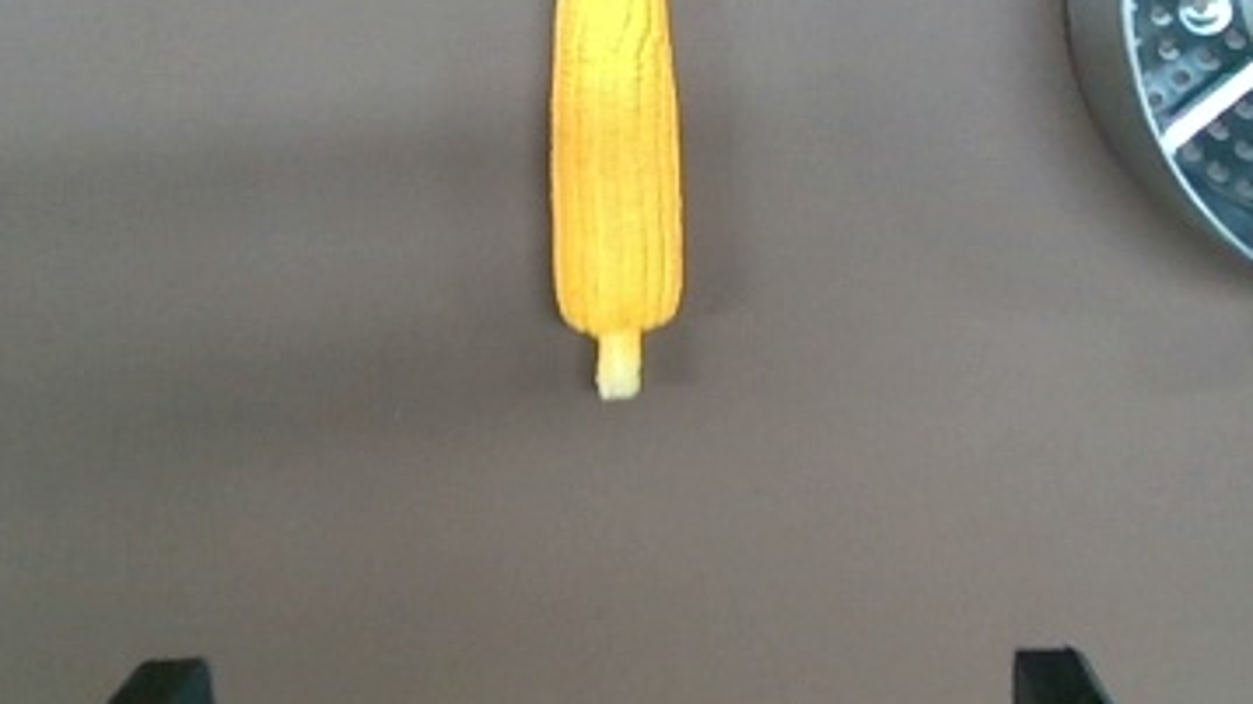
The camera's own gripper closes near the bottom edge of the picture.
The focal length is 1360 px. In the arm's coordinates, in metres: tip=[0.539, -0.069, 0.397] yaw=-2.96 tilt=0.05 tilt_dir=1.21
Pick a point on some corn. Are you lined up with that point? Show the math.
Corn: pixel (617, 190)
Going straight down, the gripper lands at: (697, 171)
Gap right in the picture ≈ -0.029 m
Gap up in the picture ≈ 0.000 m
Picture right, in the arm's axes = (cos(yaw), sin(yaw)) = (cos(-2.96), sin(-2.96)) = (-0.984, -0.181)
Picture up, in the arm's axes = (-sin(yaw), cos(yaw)) = (0.181, -0.984)
Move = gap right × picture right + gap up × picture up = -0.029 × (-0.984, -0.181) + 0.000 × (0.181, -0.984) = (0.029, 0.005) m
Target = tip + move = (0.539, -0.069) + (0.029, 0.005) = (0.568, -0.064) m
Distance to move = √(0.029² + 0.005²) = 0.029 m
Lined up (within 0.02 m)? 0.029 ≥ 0.02, so no
